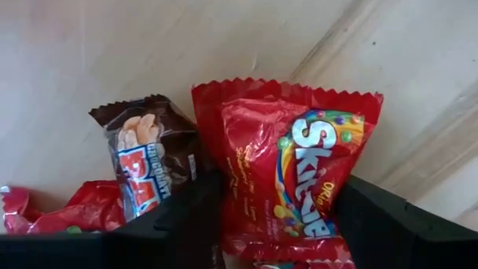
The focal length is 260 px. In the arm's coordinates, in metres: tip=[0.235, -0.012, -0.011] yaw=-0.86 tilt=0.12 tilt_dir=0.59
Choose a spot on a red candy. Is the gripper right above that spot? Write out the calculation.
Red candy: at (294, 161)
Spot straight below the gripper: (277, 180)
Gap right in the picture ~ 0.002 m
Gap up in the picture ~ 0.016 m
Picture right, in the arm's axes = (cos(yaw), sin(yaw)) = (cos(-0.86), sin(-0.86)) = (0.652, -0.758)
Picture up, in the arm's axes = (-sin(yaw), cos(yaw)) = (0.758, 0.652)
Move = gap right * picture right + gap up * picture up = 0.002 * (0.652, -0.758) + 0.016 * (0.758, 0.652) = (0.013, 0.009) m
New position = tip + move = (0.235, -0.012) + (0.013, 0.009) = (0.248, -0.003) m
Length of the move = sqrt(0.013**2 + 0.009**2) = 0.016 m
Lined up (within 0.02 m)? 0.016 < 0.02, so yes
